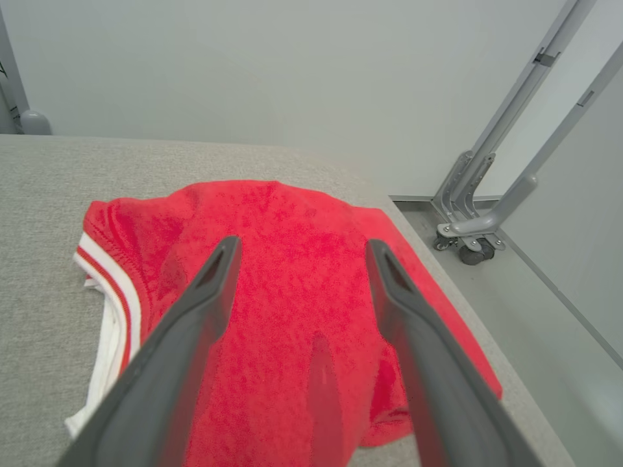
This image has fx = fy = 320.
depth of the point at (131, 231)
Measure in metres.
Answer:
0.175 m
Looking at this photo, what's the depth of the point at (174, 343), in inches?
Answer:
2.8 in
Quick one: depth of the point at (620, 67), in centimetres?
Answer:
56.8 cm
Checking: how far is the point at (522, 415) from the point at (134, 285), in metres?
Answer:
0.249 m
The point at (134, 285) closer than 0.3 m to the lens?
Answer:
yep
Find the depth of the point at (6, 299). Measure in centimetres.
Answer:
16.7 cm
